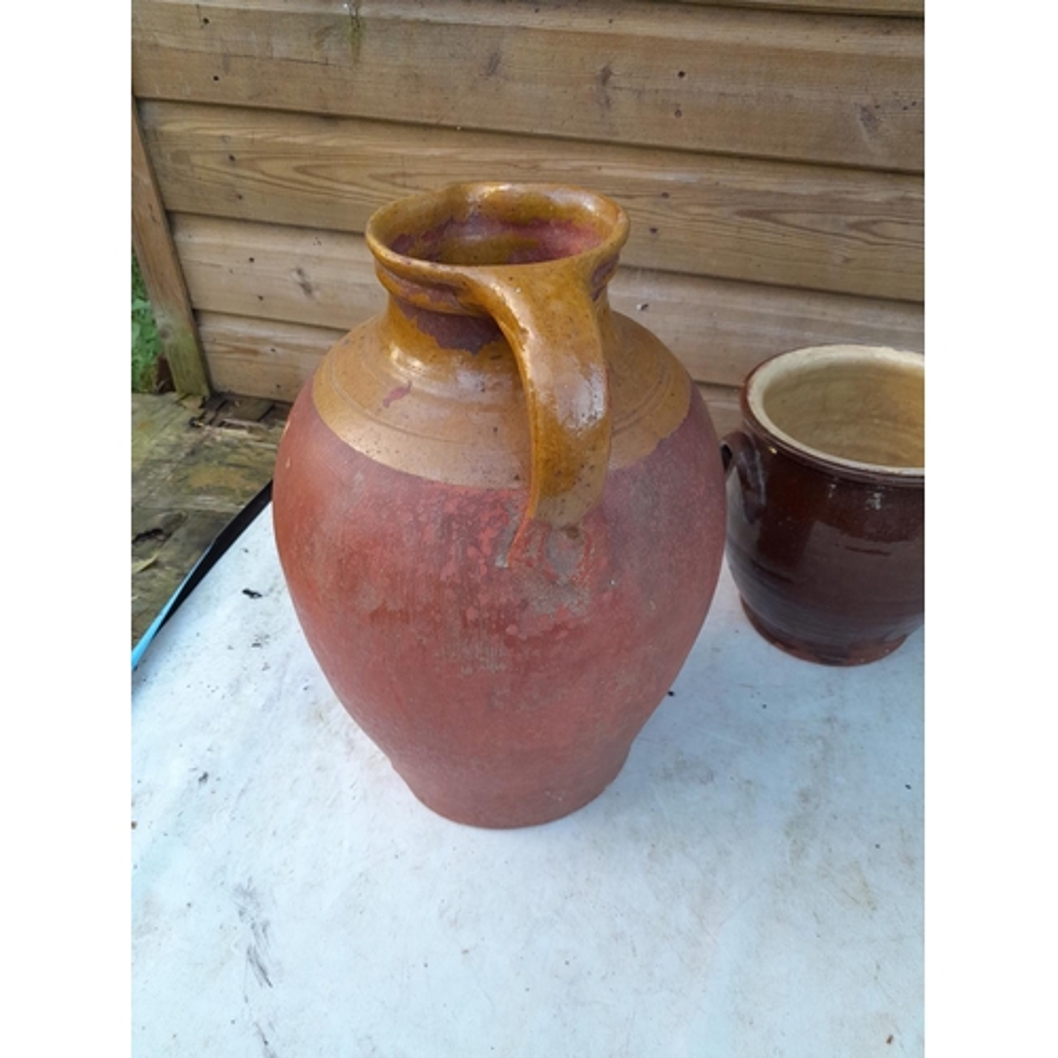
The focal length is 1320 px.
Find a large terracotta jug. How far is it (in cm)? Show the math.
Position in the image: (502, 508)
Edge pixels: (496, 185), (508, 826)
Apparent size = √((508 - 496)² + (826 - 185)²) = 641 px
Physical size ≈ 35.3 cm
Depth = focal length · physical size / apparent size = 1320 · 35.3 / 641 = 72.7 cm
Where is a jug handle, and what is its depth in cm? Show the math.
Position in the image: (555, 379)
Edge pixels: (536, 265), (578, 521)
Apparent size = √((578 - 536)² + (521 - 265)²) = 259 px
Physical size ≈ 12.7 cm
Depth = focal length · physical size / apparent size = 1320 · 12.7 / 259 = 64.7 cm
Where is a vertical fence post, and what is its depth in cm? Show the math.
Position in the image: (163, 271)
Edge pixels: (132, 100), (193, 392)
Apparent size = √((193 - 132)² + (392 - 100)²) = 298 px
Physical size ≈ 32.6 cm
Depth = focal length · physical size / apparent size = 1320 · 32.6 / 298 = 144.4 cm
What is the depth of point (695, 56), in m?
1.08
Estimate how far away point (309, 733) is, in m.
0.99
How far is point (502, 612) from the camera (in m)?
0.71
